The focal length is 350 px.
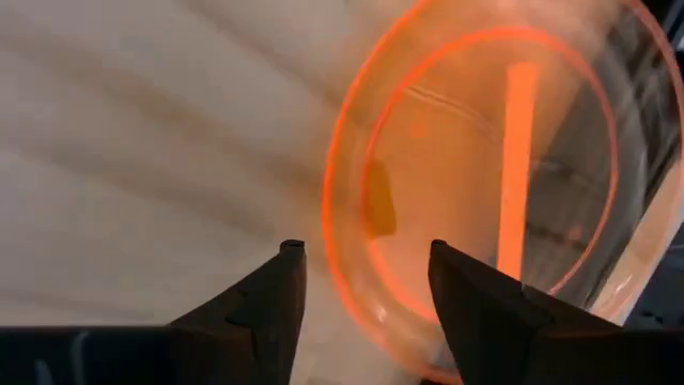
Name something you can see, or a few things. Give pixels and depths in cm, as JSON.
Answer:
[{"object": "orange plate", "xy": [486, 203], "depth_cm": 15.6}]

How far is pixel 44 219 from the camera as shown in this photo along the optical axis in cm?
9.0

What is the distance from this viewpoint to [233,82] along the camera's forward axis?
103 millimetres

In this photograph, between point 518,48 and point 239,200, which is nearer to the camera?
point 239,200

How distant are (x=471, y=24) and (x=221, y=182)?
0.110 m

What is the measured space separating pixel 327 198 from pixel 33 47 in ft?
0.291

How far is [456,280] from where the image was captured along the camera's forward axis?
8.7cm

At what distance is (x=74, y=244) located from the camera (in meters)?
0.095

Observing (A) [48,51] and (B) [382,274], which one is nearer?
(A) [48,51]

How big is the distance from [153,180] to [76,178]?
0.060 ft

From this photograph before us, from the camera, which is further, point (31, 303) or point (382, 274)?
point (382, 274)

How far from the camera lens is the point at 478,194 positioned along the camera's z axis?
5.99 inches

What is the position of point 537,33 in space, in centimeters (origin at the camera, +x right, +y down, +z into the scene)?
(8.4, -6.9, 14.7)

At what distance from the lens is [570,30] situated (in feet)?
0.506

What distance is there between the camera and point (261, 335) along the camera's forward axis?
6.2 centimetres

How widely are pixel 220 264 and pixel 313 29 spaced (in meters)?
0.082

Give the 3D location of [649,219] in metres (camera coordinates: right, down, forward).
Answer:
(0.197, 0.015, 0.219)

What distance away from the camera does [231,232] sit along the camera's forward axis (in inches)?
4.47
